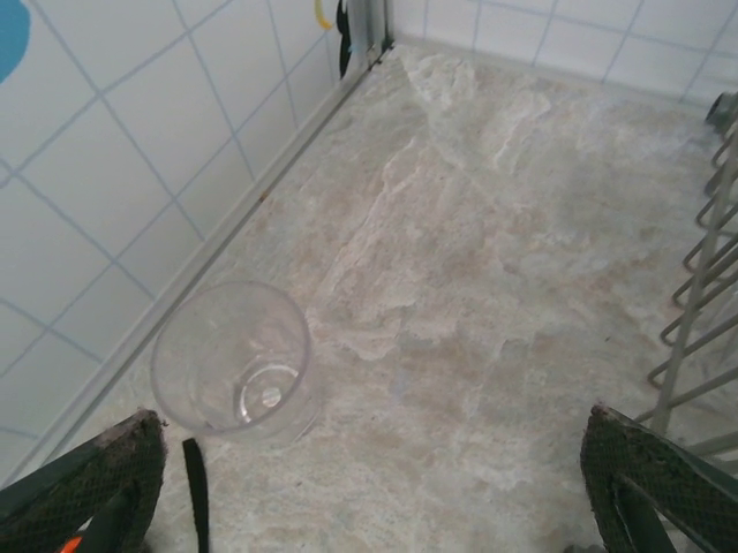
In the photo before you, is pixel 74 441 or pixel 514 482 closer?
pixel 514 482

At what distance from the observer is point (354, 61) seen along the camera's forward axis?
55.0 cm

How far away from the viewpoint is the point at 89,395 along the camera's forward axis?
363 mm

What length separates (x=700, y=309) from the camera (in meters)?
0.31

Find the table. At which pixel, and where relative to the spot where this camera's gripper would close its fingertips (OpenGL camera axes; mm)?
(484,232), offset (93, 70, -268)

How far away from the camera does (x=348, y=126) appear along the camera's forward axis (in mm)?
441

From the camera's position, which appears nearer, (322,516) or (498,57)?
(322,516)

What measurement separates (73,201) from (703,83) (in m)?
0.55

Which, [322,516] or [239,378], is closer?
[322,516]

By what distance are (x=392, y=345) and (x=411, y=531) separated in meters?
0.12

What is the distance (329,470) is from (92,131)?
267mm

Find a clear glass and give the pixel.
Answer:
(234, 363)

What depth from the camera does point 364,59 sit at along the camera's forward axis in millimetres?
551

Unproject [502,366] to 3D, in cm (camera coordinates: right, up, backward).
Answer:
(9.1, -6.0, -30.6)

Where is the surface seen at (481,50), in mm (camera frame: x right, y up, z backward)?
(129, 258, -507)

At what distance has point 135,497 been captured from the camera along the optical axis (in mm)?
84

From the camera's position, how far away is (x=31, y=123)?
25.9 centimetres

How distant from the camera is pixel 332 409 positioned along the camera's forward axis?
0.30 metres

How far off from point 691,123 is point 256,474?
465mm
